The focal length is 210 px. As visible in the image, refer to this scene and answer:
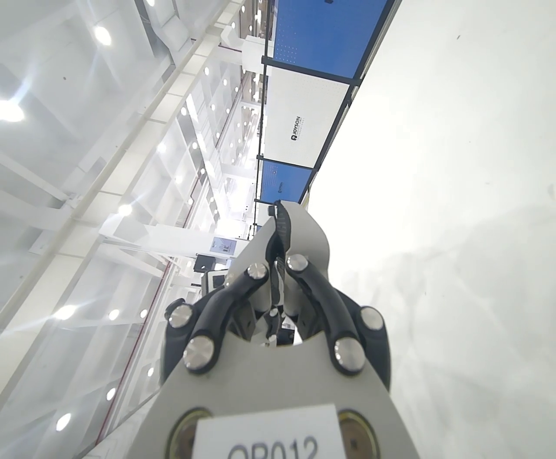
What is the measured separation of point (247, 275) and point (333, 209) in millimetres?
380

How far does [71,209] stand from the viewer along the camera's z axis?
10.255 ft

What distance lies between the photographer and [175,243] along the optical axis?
13.851 feet

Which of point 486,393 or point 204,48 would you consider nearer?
point 486,393

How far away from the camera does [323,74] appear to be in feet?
6.980

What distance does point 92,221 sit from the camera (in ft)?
10.618

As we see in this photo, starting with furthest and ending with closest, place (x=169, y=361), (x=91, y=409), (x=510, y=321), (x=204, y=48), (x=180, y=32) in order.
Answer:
(x=204, y=48) > (x=180, y=32) > (x=91, y=409) > (x=510, y=321) > (x=169, y=361)

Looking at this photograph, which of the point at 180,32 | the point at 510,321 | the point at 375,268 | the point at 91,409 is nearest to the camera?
the point at 510,321

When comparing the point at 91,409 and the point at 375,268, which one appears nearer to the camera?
the point at 375,268

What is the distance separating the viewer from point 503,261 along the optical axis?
11.6 centimetres

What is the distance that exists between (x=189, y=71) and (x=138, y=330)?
636.1 cm

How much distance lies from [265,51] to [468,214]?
2.623 meters

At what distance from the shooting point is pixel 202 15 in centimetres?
487.2

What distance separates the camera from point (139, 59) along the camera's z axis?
3797 mm

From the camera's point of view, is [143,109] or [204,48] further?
[204,48]

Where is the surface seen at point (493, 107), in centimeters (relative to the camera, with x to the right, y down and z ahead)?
(15.3, -8.1, 14.0)

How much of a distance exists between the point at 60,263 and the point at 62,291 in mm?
431

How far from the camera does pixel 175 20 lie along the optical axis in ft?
14.042

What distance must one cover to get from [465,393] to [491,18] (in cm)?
27.6

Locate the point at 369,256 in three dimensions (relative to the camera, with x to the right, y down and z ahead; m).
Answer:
(0.118, 0.048, 0.262)

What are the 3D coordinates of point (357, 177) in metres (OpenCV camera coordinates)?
(0.137, -0.077, 0.350)

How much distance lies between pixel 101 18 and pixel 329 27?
12.497ft

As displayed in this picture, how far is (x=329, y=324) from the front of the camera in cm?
6.8
